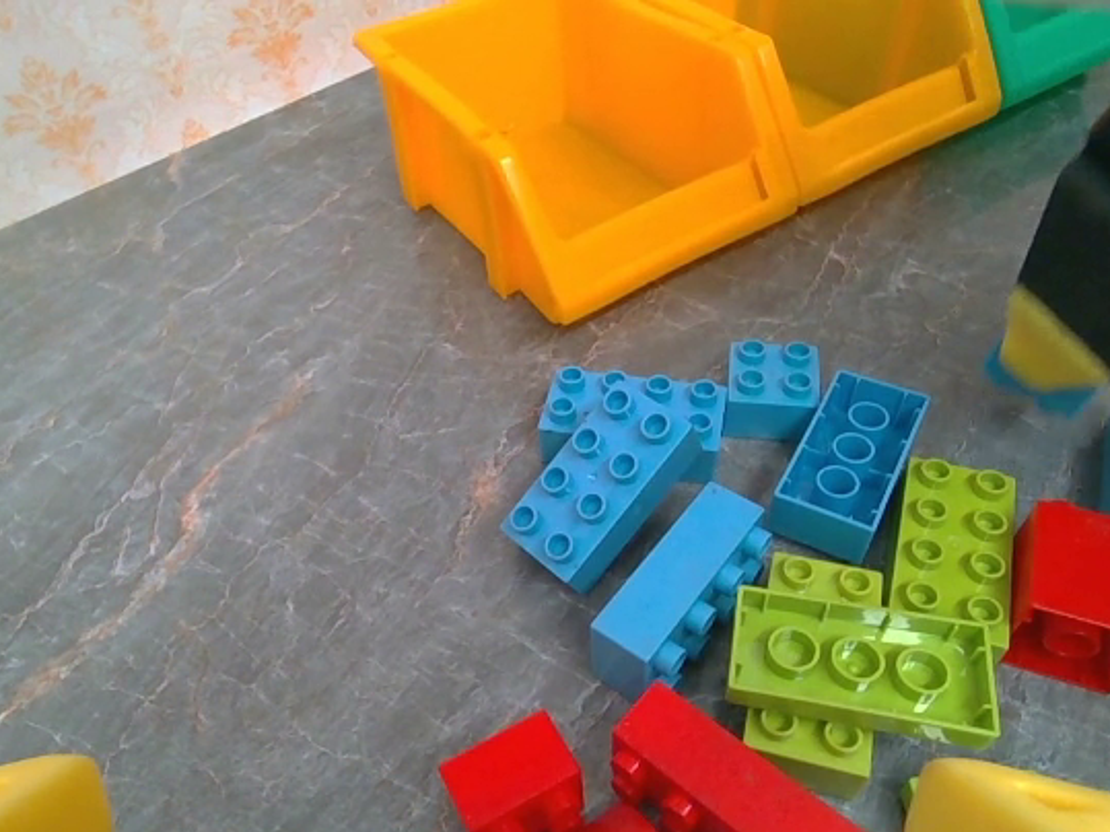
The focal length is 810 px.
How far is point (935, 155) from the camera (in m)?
0.400
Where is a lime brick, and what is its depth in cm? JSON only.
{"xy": [952, 555], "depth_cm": 23.9}
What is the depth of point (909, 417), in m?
0.274
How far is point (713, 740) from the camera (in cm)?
20.1
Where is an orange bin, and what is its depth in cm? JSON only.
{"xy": [596, 139], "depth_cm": 43.5}
